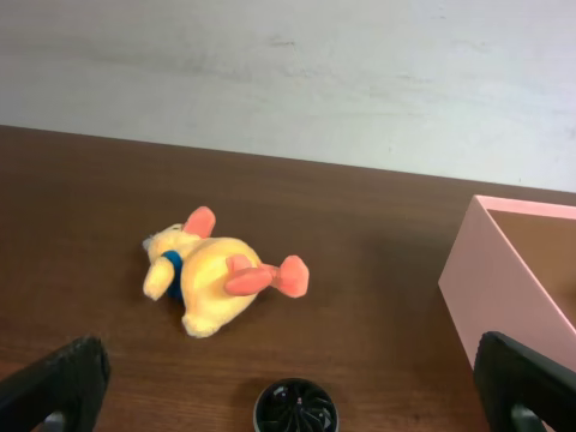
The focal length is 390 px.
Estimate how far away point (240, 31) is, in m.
0.529
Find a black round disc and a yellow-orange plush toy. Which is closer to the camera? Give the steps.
Black round disc: at (294, 406), depth ≈ 24.1 cm
Yellow-orange plush toy: at (209, 270), depth ≈ 29.5 cm
Depths: 24.1 < 29.5
Answer: black round disc
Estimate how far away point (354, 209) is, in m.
0.507
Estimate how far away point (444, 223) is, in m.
0.498
